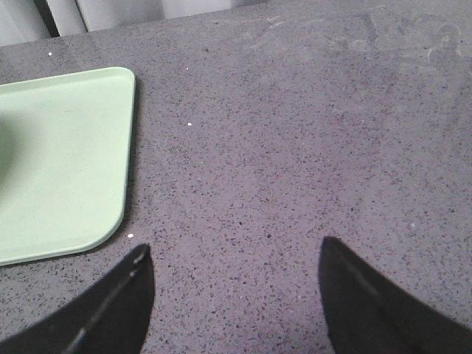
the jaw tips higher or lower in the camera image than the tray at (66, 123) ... lower
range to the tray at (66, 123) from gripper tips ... 36.9 centimetres
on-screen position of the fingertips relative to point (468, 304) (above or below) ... above
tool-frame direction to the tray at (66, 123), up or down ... down
